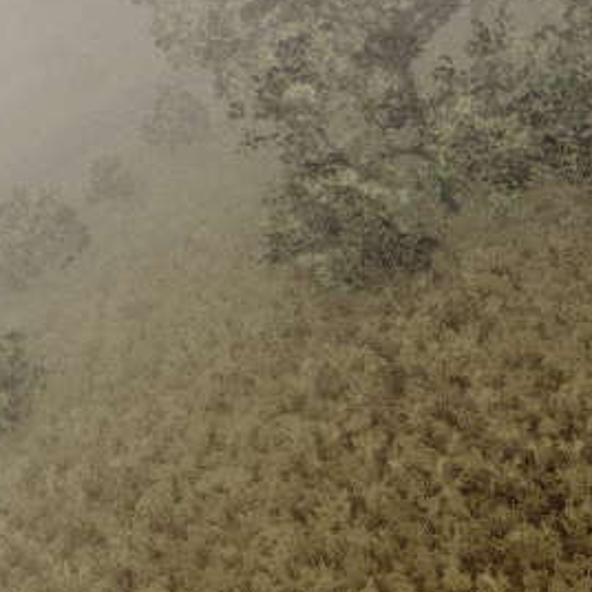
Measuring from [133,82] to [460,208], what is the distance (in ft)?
98.7

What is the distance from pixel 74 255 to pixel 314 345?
11510 mm

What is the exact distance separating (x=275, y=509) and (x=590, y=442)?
541cm

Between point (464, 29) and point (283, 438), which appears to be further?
point (464, 29)

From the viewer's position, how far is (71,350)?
19731mm

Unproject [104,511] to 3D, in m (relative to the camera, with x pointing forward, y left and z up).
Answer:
(14.65, 3.95, -4.27)

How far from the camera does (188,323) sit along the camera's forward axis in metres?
19.4

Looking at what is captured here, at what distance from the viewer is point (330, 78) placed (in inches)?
641

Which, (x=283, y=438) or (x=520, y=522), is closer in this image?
(x=520, y=522)

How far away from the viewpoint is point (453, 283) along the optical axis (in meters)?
17.5

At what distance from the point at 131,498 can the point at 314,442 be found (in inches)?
153

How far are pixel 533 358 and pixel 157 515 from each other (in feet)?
25.9

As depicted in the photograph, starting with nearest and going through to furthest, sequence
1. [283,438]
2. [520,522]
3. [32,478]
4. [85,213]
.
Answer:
[520,522] → [283,438] → [32,478] → [85,213]

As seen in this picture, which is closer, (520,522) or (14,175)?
(520,522)

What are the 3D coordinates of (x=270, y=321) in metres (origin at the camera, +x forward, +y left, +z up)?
(17.88, 0.75, -0.52)

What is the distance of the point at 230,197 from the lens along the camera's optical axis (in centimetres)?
2520

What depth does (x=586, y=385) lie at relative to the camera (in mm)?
14324

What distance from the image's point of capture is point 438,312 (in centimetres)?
1631

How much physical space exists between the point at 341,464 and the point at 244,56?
10.1 m

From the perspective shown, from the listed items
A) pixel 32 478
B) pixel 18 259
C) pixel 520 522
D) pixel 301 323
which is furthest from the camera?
pixel 18 259

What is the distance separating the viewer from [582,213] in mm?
17938

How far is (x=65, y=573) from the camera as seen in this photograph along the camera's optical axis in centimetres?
1324

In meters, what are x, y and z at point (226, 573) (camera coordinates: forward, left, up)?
(12.64, 1.29, -4.49)
